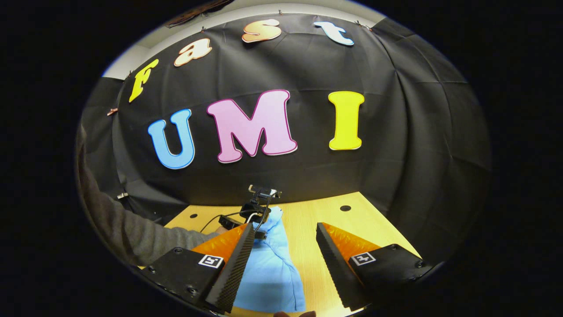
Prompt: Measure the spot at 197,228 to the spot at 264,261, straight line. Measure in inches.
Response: 16.1 in.

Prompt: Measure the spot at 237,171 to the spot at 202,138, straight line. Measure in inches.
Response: 9.7 in.

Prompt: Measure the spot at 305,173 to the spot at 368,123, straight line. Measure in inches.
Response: 16.6 in.

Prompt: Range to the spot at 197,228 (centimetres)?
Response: 53.6 cm.

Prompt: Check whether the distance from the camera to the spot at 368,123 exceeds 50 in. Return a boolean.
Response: False

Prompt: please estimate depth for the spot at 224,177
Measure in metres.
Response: 0.657 m.

